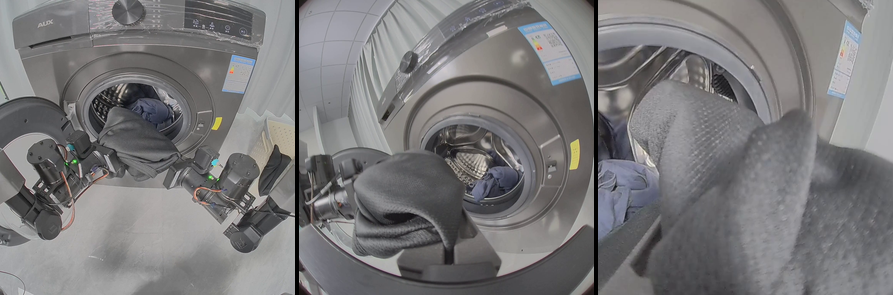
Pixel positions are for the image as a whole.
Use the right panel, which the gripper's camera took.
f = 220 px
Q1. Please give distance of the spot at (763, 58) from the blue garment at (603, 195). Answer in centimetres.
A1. 30.4

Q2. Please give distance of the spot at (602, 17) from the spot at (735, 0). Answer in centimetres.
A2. 11.7

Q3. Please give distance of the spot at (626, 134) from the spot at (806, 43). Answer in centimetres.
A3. 40.4

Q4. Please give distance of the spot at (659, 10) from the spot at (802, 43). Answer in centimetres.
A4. 16.7

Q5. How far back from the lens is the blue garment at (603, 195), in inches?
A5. 12.1

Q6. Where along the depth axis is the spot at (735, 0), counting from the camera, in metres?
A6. 0.169

